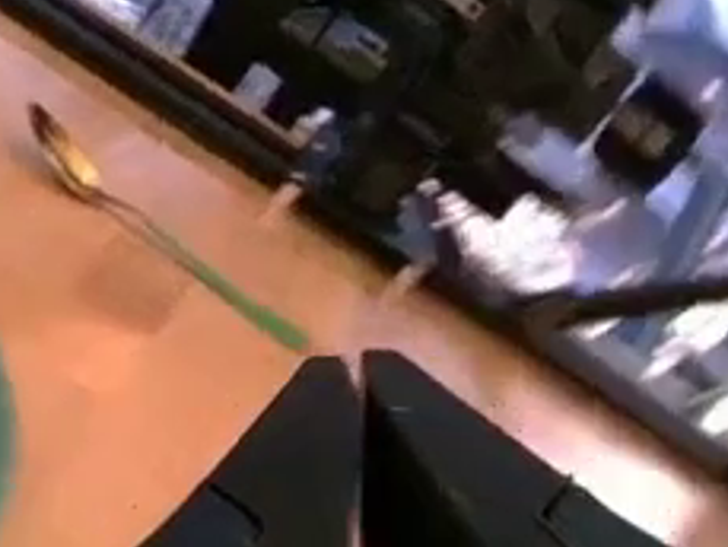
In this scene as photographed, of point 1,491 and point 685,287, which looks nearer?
point 1,491

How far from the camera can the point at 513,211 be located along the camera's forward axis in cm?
103.0

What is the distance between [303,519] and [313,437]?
1.4cm

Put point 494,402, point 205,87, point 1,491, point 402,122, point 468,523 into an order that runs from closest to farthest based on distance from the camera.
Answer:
point 468,523
point 1,491
point 494,402
point 402,122
point 205,87

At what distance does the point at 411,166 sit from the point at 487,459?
27.02 inches

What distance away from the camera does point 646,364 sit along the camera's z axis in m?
0.834

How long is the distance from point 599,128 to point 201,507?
0.556 m

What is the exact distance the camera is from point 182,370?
479 millimetres

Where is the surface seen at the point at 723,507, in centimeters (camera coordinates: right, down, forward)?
(25.7, 16.9, 78.8)

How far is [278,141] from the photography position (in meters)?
0.806

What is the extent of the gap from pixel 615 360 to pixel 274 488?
0.789 m

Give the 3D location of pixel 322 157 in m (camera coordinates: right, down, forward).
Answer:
(-0.034, -0.090, 0.793)

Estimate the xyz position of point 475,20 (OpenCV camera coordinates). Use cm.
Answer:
(6.0, -14.0, 57.4)

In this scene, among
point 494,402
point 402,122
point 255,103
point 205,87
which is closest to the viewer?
point 494,402

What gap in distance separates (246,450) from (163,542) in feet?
0.053

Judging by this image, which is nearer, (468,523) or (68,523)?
(468,523)

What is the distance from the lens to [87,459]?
0.380m

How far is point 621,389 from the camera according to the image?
82.0 centimetres

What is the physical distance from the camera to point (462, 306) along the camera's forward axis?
789 mm

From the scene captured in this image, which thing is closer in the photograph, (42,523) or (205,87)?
(42,523)

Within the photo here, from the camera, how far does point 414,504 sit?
7.8cm

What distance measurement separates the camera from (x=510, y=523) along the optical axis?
0.071m

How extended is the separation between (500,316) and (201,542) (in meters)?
0.732
